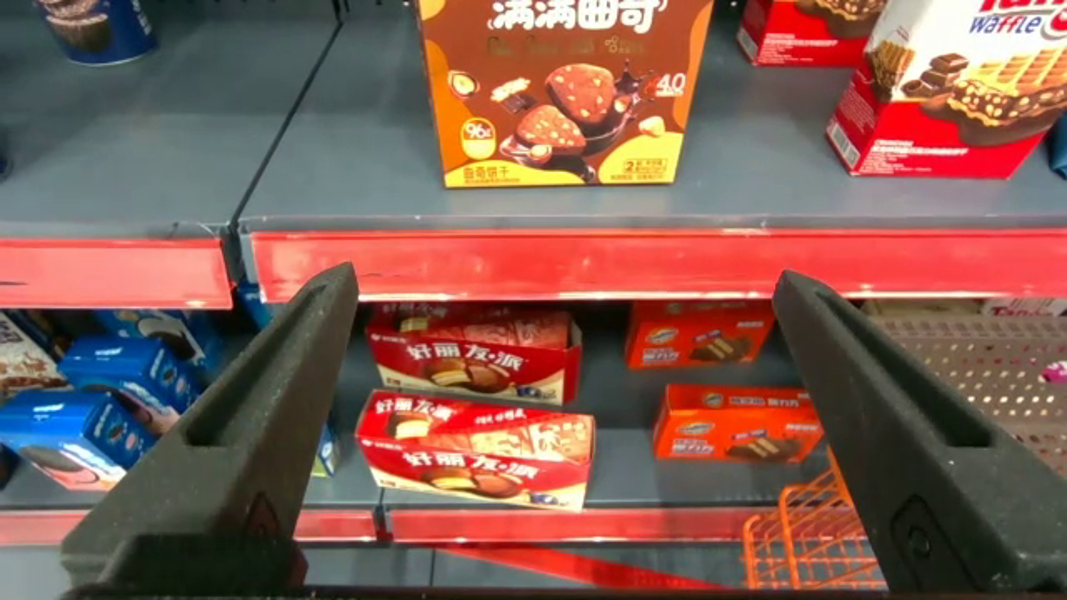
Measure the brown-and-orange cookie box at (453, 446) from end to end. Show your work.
Physical span ~ 22.1 cm
Endpoints: (355, 434), (590, 465)
Apparent span = sqrt((590 - 355)**2 + (465 - 434)**2) = 237 px
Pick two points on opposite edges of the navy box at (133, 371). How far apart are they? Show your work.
Physical span ~ 6.7 cm
Endpoints: (118, 398), (153, 338)
Apparent span = sqrt((153 - 118)**2 + (398 - 338)**2) = 69 px
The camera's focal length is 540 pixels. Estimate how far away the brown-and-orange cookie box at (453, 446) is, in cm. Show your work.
Depth = focal length * physical span / apparent span = 540 * 22.1 / 237 = 50.4 cm
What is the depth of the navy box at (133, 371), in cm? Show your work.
Depth = focal length * physical span / apparent span = 540 * 6.7 / 69 = 52.4 cm
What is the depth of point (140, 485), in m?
0.067
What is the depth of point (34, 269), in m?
0.286
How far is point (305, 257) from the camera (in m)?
0.284
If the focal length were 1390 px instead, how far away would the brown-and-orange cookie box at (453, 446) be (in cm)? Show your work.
Depth = focal length * physical span / apparent span = 1390 * 22.1 / 237 = 129.6 cm
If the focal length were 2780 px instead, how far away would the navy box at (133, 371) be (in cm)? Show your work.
Depth = focal length * physical span / apparent span = 2780 * 6.7 / 69 = 269.9 cm
